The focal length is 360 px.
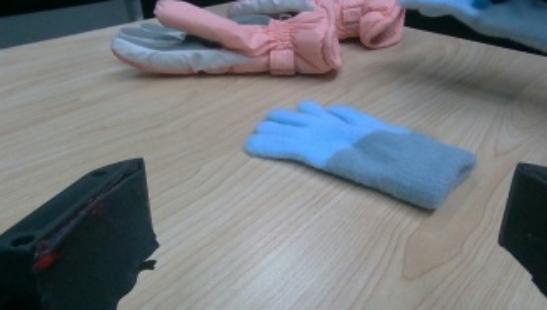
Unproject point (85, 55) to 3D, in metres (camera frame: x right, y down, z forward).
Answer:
(-0.199, -0.105, 0.395)

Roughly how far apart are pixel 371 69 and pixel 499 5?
0.12 metres

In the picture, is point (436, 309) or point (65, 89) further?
point (65, 89)

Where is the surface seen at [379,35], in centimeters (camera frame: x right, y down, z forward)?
(11.8, -13.2, 39.8)

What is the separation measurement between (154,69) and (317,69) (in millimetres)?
146

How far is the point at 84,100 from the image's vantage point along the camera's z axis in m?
0.30

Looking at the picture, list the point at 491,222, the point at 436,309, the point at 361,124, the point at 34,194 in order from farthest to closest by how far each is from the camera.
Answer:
the point at 361,124
the point at 34,194
the point at 491,222
the point at 436,309

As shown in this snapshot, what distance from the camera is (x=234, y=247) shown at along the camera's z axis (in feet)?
0.55

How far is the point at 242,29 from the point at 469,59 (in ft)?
0.80

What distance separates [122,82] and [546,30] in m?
0.35

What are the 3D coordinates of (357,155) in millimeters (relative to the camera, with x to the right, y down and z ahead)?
(49, 1, 206)

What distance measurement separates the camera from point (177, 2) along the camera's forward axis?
32.5 cm

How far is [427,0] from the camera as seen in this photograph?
29.2 cm

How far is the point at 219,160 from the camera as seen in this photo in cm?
22.9

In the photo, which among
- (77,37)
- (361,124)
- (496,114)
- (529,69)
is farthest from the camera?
(77,37)

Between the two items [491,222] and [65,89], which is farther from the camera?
[65,89]

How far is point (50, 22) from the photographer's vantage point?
0.86 meters

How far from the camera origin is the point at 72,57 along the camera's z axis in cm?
39.2

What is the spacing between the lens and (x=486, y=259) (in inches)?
6.29

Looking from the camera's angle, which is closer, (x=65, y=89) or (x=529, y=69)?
(x=65, y=89)

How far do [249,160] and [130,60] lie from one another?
0.17 m

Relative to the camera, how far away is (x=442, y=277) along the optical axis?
0.15 m

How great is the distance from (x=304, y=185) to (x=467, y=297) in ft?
0.32
